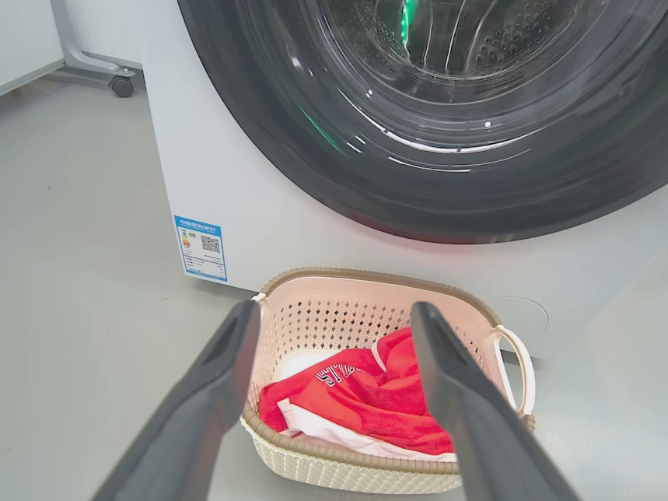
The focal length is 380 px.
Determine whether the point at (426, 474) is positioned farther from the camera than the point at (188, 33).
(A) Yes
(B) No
B
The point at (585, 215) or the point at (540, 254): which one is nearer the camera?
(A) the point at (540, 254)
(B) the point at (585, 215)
B
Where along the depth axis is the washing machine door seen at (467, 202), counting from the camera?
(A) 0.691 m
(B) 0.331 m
B
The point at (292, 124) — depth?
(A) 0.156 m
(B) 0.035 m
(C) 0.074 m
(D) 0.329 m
D
